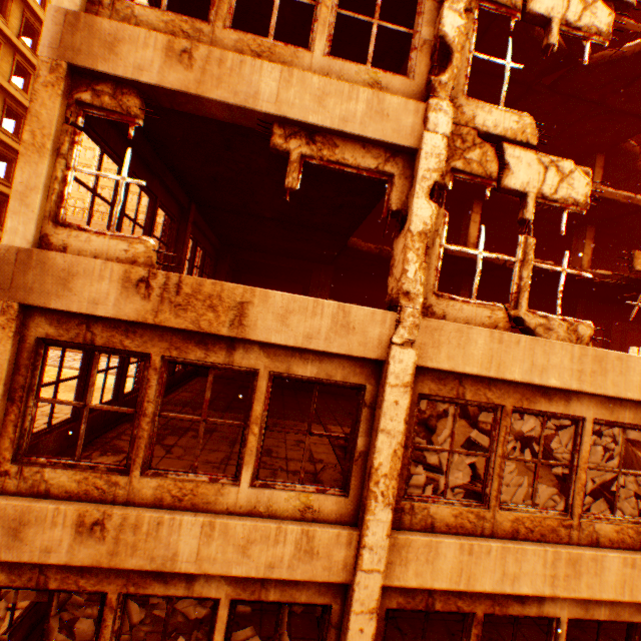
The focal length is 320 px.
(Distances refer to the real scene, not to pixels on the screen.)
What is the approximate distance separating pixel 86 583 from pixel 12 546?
97 centimetres

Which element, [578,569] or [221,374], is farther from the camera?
[221,374]

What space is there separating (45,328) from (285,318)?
2968 mm

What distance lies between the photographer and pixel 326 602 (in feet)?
14.3

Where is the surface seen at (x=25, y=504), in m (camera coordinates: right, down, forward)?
(-3.50, 2.18, 3.80)

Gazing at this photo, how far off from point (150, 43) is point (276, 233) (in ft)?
22.0

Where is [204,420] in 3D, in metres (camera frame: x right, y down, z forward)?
(-1.54, 1.33, 4.28)

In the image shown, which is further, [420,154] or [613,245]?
[613,245]

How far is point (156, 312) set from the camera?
4.03 meters

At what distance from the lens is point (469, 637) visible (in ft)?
15.3

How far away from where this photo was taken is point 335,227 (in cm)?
917

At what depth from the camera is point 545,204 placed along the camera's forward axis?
5004 mm

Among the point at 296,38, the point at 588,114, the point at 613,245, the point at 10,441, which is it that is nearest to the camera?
the point at 10,441

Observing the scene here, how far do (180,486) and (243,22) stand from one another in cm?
862

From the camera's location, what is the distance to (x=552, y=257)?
56.9 ft

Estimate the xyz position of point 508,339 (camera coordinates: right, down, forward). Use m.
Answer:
(2.72, 0.27, 4.64)

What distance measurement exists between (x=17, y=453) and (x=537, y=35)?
568 inches

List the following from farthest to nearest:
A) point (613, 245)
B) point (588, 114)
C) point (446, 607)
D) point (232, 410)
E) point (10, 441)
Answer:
point (613, 245) → point (588, 114) → point (232, 410) → point (446, 607) → point (10, 441)

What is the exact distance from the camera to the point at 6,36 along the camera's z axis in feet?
64.0

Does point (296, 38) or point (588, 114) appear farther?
point (588, 114)

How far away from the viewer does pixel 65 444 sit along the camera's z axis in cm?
523

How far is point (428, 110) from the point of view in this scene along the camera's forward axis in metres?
4.49

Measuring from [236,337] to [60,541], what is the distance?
3187 mm
